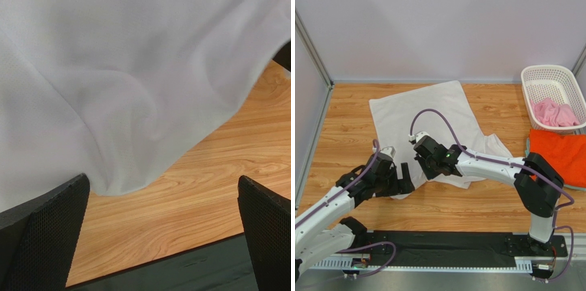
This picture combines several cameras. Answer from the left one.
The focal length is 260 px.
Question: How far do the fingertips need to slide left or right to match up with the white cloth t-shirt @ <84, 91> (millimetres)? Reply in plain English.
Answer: Centering the tool tip on the white cloth t-shirt @ <84, 91> calls for a sideways translation of 54 millimetres to the left.

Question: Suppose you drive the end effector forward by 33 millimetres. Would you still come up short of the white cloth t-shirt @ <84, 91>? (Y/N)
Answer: Y

